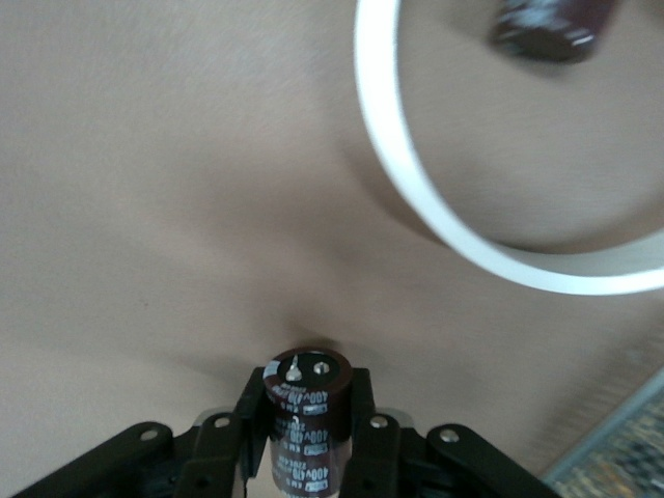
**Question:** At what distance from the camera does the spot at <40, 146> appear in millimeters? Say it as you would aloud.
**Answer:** one hundred forty-three millimetres

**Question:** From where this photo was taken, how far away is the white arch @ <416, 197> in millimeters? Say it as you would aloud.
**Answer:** one hundred thirty millimetres

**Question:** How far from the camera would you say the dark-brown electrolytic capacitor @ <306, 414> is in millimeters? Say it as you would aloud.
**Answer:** one hundred twenty-eight millimetres

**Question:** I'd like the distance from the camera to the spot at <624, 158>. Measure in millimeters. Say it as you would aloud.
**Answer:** one hundred forty-eight millimetres

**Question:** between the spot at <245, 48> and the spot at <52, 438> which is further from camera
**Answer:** the spot at <52, 438>

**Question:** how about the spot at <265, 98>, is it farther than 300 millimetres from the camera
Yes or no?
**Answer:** no

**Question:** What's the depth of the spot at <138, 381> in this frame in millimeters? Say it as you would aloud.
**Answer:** one hundred seventy-three millimetres

